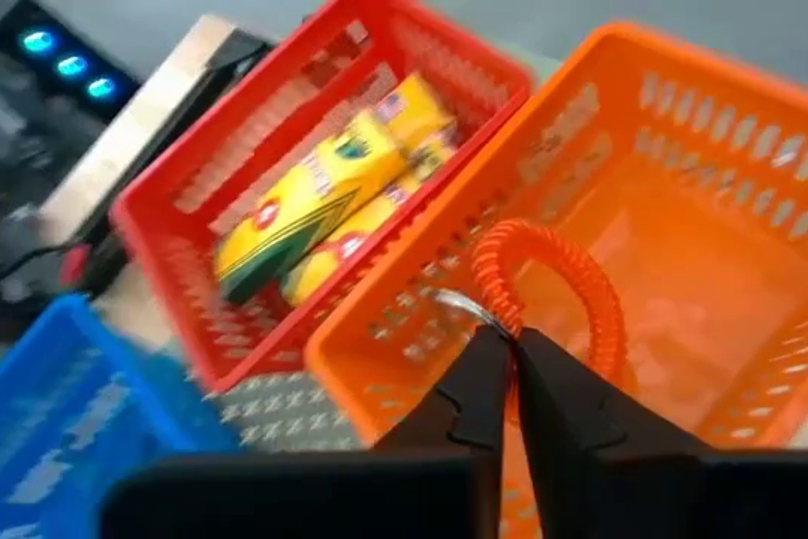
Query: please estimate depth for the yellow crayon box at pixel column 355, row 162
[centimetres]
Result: 19.7 centimetres
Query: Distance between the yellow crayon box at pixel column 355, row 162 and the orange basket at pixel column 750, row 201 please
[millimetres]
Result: 149 millimetres
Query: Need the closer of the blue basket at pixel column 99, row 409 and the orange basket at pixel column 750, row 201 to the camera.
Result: the orange basket
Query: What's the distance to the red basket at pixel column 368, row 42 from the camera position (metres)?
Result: 0.231 metres
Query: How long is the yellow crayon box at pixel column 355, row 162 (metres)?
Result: 0.095 metres
